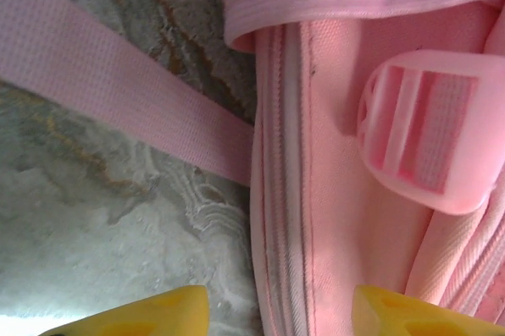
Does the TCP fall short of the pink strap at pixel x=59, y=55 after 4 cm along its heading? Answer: no
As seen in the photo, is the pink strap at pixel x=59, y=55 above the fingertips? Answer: yes
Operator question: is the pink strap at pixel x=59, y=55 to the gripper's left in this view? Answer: yes
